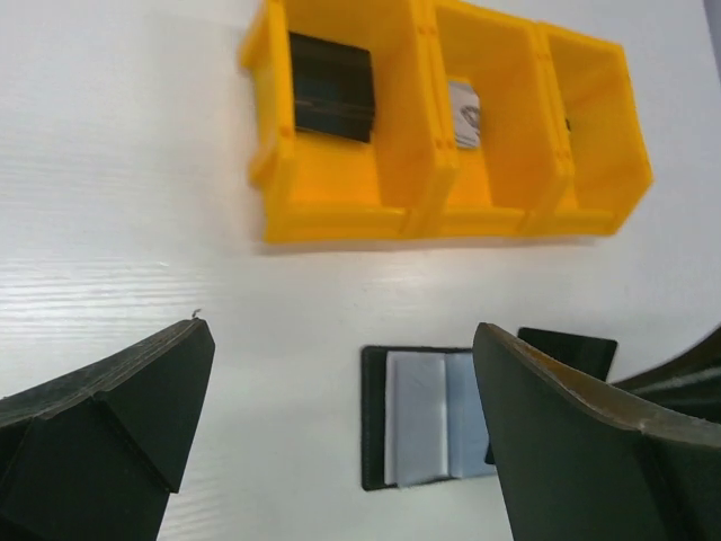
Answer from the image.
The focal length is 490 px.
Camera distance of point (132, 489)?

98 mm

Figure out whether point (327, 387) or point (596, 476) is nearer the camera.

Point (596, 476)

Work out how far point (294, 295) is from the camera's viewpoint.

353 mm

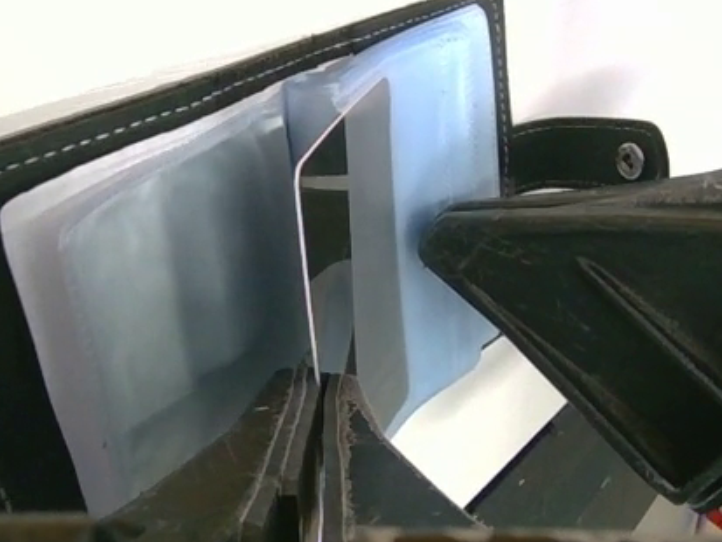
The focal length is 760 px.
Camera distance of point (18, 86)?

111 mm

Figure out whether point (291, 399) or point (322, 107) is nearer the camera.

Point (291, 399)

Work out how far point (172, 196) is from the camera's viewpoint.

128 mm

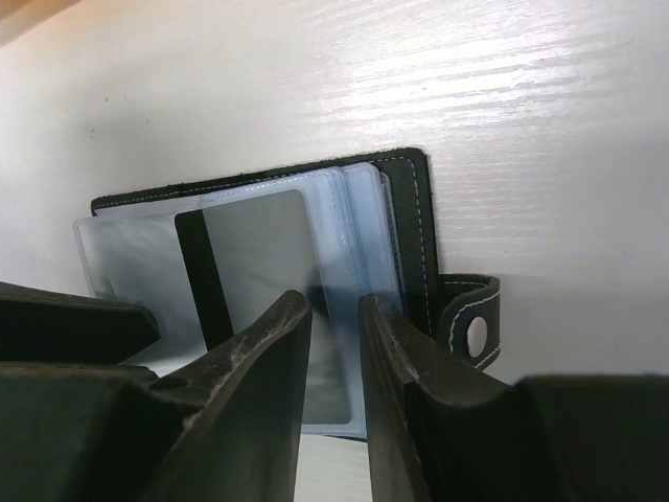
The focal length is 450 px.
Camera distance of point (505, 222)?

132 mm

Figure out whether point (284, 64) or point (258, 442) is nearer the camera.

Point (258, 442)

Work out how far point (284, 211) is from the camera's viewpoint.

153 mm

